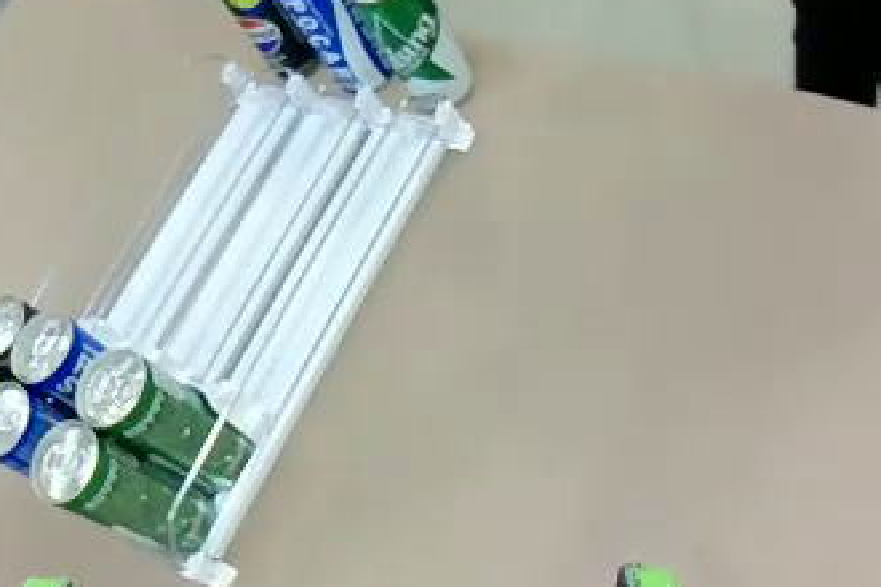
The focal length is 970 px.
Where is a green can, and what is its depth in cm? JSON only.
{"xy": [81, 470], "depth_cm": 54.5}
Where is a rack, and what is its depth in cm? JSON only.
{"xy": [257, 252], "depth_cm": 75.1}
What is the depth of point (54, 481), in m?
0.549
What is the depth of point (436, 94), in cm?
73.8
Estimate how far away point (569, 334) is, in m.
0.614
